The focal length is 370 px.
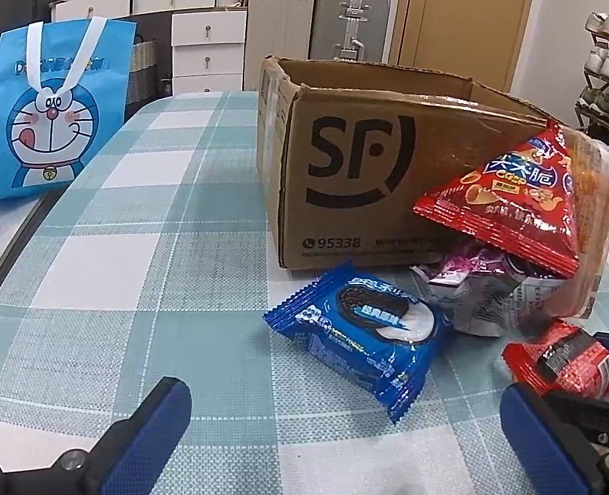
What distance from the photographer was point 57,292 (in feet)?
0.725

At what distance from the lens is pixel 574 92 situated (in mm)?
1816

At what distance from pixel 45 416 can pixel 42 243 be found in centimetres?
17.2

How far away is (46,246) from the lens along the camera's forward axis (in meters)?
0.261

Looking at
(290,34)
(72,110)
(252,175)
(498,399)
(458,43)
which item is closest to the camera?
(498,399)

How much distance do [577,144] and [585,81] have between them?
7.931ft

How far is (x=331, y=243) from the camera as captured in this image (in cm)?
23.1

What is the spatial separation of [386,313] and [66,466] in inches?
6.22

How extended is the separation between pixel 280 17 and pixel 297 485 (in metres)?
1.938

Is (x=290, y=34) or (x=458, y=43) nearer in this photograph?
(x=290, y=34)

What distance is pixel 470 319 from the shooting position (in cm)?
19.9

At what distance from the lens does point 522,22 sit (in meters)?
2.058

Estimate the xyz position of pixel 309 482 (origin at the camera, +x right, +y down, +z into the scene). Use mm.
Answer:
(0, 102, 140)

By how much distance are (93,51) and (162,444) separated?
608 mm

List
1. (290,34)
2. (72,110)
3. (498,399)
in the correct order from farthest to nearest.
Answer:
(290,34)
(72,110)
(498,399)

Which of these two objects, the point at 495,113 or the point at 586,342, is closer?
the point at 586,342

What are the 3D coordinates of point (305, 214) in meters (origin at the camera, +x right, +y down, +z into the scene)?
(0.000, -0.019, 0.217)

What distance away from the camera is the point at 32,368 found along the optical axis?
0.556 feet

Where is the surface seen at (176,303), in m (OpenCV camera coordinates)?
(-0.081, 0.034, 0.224)

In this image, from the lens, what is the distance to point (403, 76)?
0.335m

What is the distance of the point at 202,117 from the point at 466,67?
247.9 cm

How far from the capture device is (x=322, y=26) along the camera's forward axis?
64.79 inches

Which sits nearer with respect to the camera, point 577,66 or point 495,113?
point 495,113
